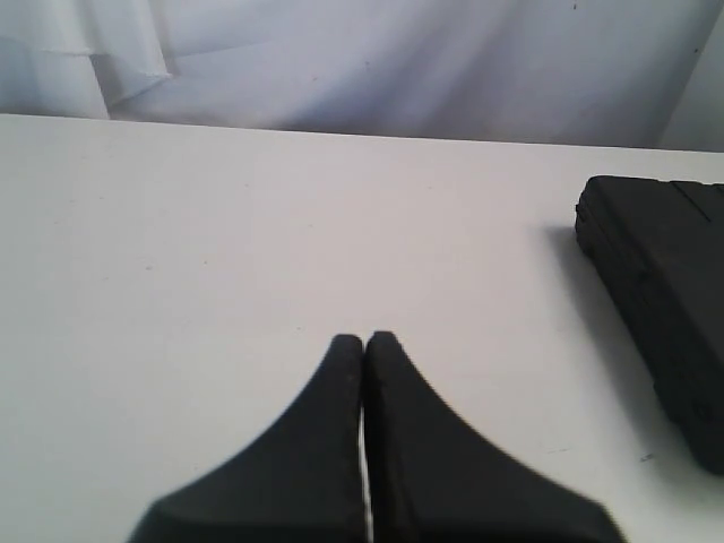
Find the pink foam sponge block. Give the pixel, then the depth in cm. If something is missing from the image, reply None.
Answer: None
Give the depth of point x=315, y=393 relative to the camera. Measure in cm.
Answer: 8.9cm
